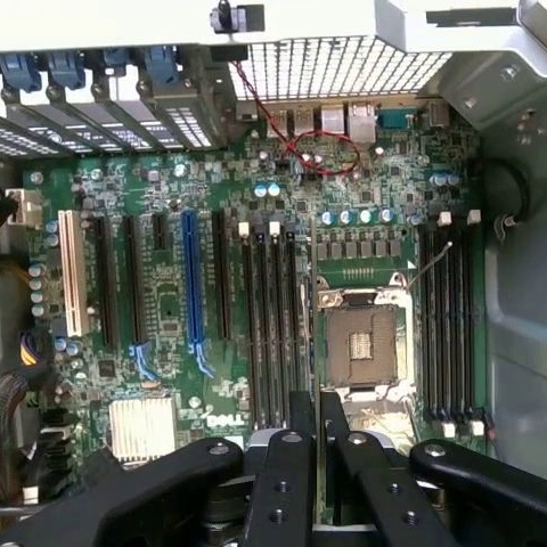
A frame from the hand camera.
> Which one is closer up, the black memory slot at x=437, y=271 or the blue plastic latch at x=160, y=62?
The blue plastic latch.
